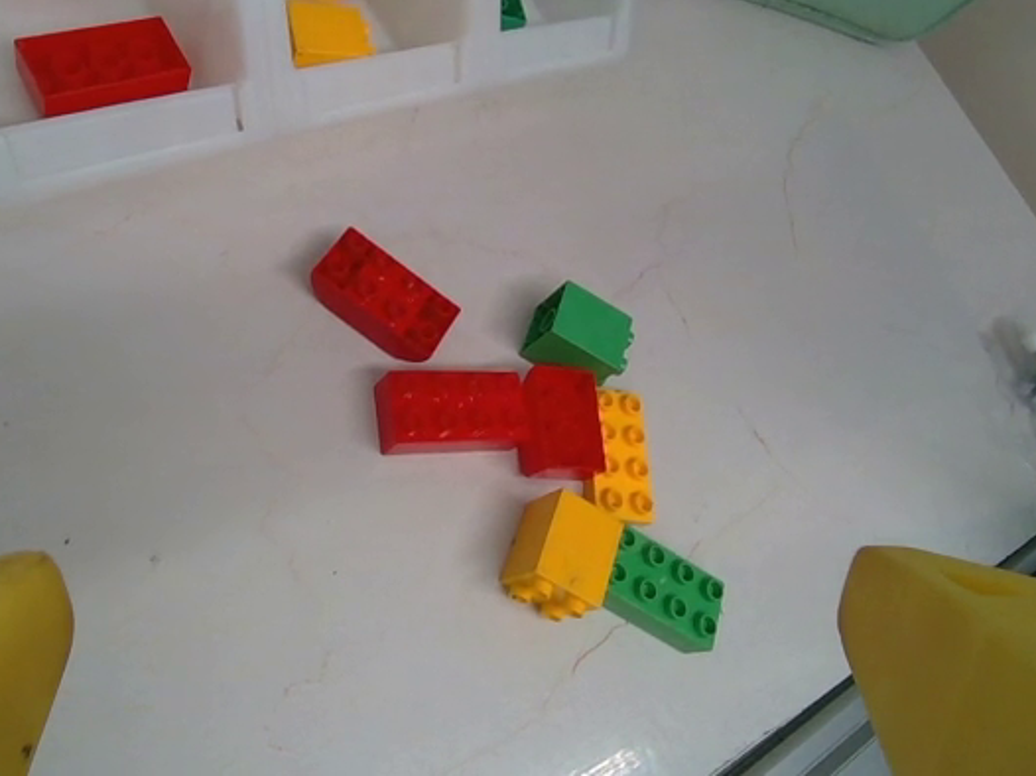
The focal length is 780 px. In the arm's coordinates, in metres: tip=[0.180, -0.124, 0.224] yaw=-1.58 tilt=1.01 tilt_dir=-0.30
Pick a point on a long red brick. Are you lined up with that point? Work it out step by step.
Long red brick: pixel (448, 410)
Where the gripper would land, going straight down: (202, 678)
Gap right in the picture ≈ 0.085 m
Gap up in the picture ≈ 0.103 m
Picture right, in the arm's axes = (cos(yaw), sin(yaw)) = (cos(-1.58), sin(-1.58)) = (-0.009, -1.000)
Picture up, in the arm's axes = (-sin(yaw), cos(yaw)) = (1.000, -0.009)
Move = gap right × picture right + gap up × picture up = 0.085 × (-0.009, -1.000) + 0.103 × (1.000, -0.009) = (0.102, -0.086) m
Goal = tip + move = (0.180, -0.124) + (0.102, -0.086) = (0.282, -0.210) m
Length of the move = √(0.102² + (-0.086)²) = 0.133 m
Lined up (within 0.02 m)? 0.133 ≥ 0.02, so no
